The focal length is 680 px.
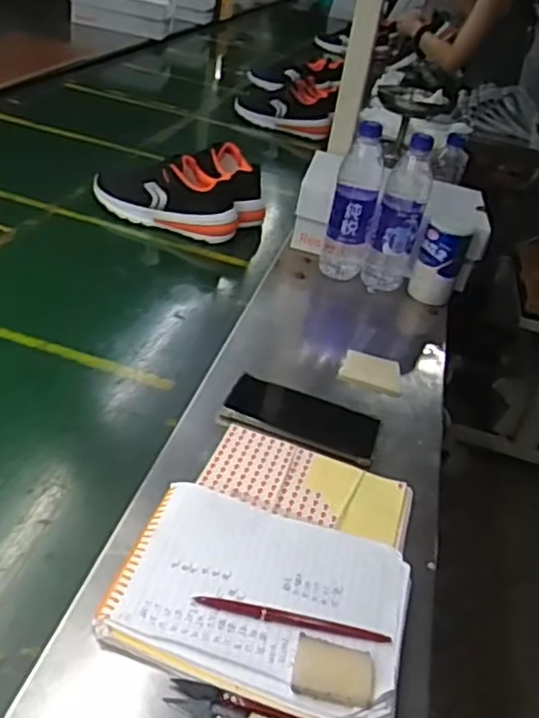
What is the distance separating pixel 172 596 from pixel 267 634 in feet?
0.246

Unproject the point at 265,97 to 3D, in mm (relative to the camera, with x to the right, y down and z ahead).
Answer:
(-10, -671, 1731)

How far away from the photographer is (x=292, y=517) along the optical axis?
60.3cm

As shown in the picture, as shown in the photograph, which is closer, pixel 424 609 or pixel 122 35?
pixel 424 609

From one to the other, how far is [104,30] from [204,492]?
2.117 m

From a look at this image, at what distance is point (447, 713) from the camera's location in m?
1.372

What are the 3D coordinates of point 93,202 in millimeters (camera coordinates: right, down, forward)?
(-294, -263, 1128)

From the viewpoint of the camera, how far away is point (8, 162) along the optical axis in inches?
48.20

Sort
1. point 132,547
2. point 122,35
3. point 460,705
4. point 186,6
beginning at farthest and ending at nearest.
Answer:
point 186,6 > point 122,35 > point 460,705 > point 132,547

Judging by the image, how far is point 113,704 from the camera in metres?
0.444

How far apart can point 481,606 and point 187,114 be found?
4.550ft

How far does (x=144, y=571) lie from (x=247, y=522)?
101 mm

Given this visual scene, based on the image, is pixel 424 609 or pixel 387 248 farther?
pixel 387 248

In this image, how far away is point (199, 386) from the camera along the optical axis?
2.469 feet

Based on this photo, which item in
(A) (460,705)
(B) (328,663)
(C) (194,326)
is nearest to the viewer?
(B) (328,663)

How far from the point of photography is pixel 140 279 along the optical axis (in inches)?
37.72

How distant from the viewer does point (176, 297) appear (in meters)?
0.930

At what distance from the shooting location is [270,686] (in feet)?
1.526

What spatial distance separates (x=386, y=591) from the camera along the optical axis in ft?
1.813

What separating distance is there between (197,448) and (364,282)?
0.485m

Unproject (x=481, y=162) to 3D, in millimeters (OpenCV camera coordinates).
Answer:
(673, -625, 2171)

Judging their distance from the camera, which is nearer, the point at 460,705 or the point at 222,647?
the point at 222,647

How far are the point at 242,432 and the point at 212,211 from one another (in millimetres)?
533
